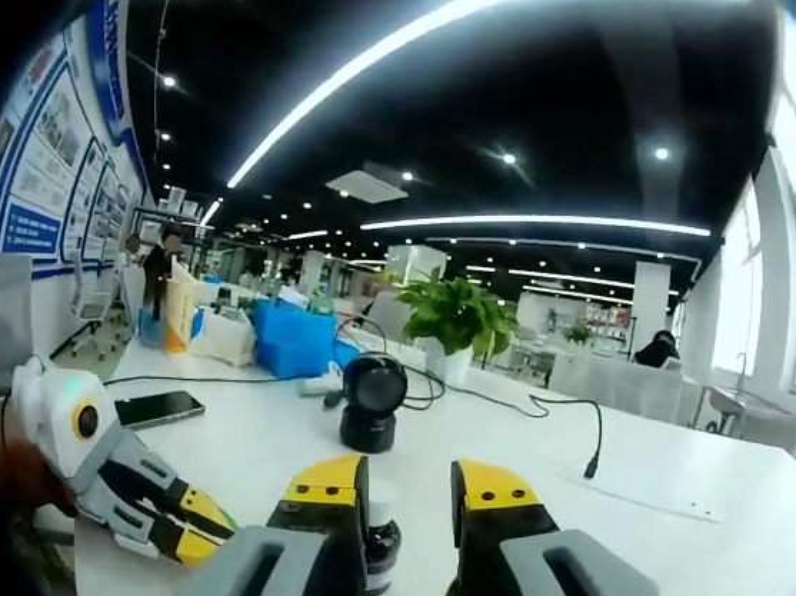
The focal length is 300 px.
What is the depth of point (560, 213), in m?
3.75
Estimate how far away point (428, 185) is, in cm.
402.1
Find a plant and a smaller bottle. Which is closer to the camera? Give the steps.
Plant: pixel (458, 313), depth ≈ 81.3 cm
Smaller bottle: pixel (385, 538), depth ≈ 15.2 cm
Comparison: 15.2 < 81.3
Closer: smaller bottle
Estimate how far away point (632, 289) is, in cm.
435.2
